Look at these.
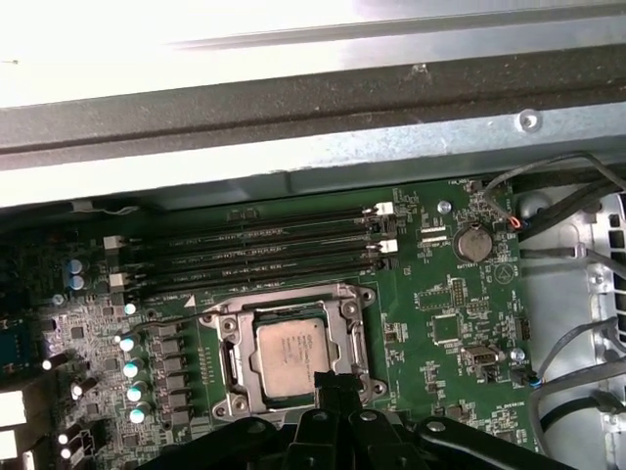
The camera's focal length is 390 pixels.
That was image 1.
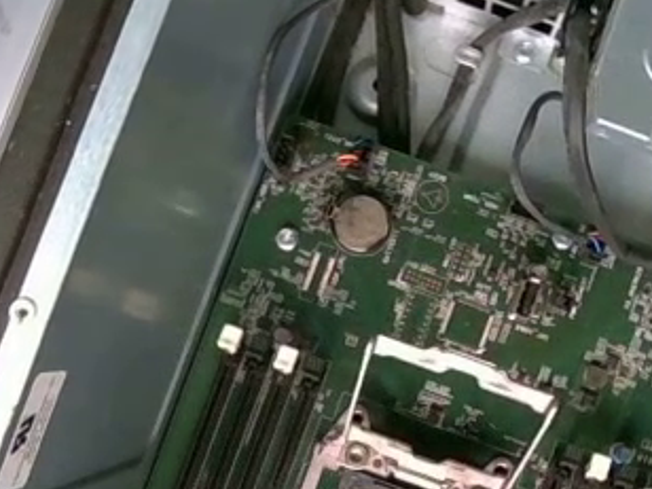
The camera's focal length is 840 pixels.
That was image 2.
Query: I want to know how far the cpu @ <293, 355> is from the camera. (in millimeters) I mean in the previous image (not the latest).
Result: About 220 mm
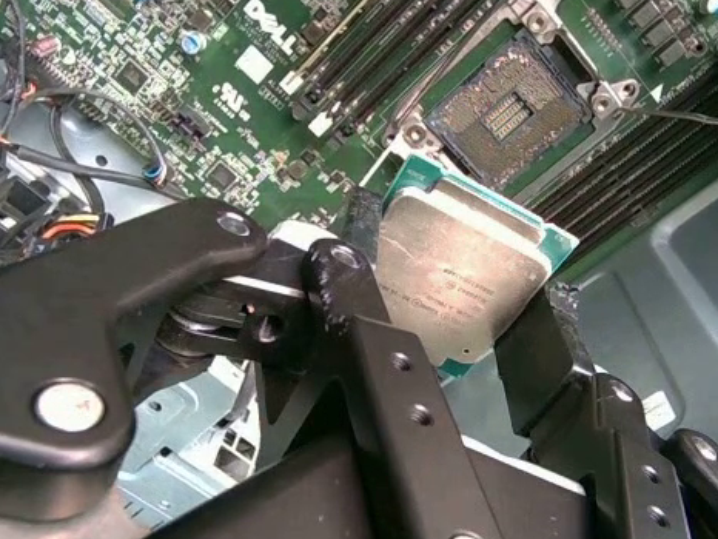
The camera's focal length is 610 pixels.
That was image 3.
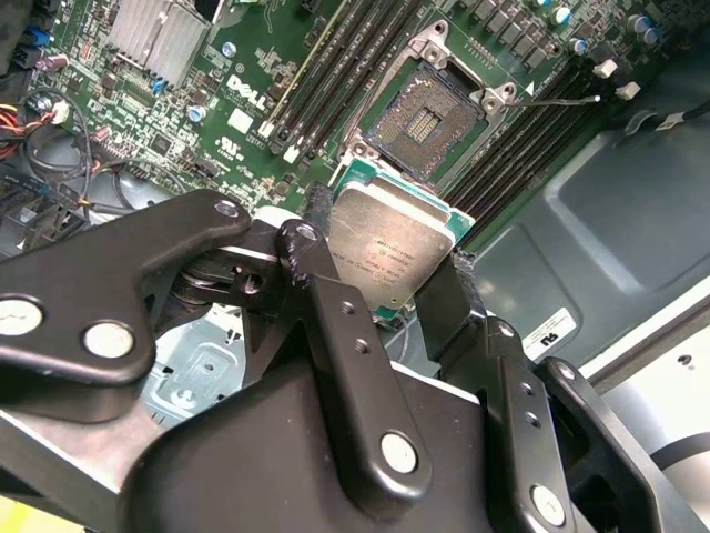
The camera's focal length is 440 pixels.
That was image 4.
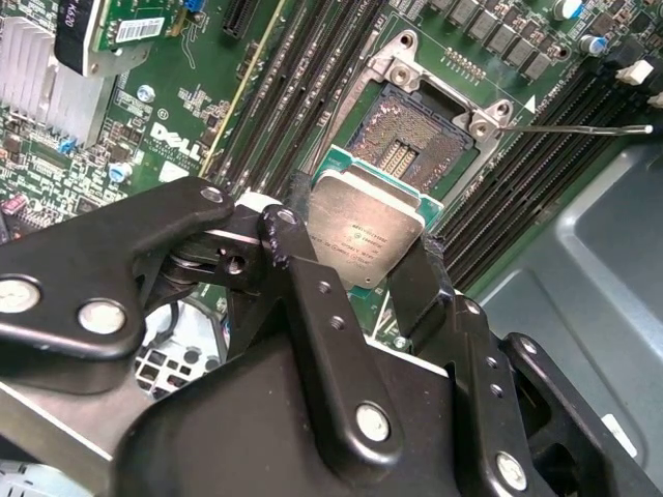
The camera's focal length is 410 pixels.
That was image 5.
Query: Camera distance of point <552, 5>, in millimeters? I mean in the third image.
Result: About 253 mm
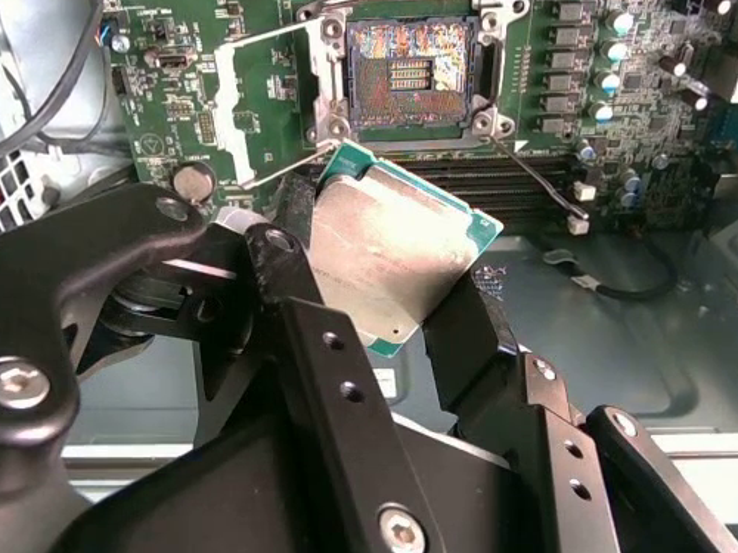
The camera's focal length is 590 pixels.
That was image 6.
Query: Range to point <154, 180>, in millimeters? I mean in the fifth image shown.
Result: About 219 mm
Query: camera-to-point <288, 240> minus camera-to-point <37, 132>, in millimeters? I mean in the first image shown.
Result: About 152 mm
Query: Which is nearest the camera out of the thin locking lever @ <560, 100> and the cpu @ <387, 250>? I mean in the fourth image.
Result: The cpu
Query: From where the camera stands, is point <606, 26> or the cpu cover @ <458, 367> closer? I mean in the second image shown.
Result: Point <606, 26>
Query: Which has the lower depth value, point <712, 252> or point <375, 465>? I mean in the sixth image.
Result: Point <375, 465>
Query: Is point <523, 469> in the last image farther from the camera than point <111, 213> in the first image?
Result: No
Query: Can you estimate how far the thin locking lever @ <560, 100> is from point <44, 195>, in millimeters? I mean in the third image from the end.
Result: About 318 mm
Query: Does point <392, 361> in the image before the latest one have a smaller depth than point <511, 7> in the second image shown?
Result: Yes
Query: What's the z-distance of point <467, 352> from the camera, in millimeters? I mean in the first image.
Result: About 230 mm
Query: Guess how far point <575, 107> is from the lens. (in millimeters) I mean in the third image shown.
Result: About 271 mm
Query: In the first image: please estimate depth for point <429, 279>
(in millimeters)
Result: About 231 mm
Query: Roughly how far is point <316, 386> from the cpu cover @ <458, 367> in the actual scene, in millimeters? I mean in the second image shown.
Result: About 52 mm
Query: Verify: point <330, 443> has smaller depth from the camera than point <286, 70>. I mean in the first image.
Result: Yes
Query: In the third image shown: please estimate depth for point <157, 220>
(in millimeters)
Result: About 101 mm
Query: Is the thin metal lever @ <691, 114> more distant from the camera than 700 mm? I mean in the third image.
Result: No
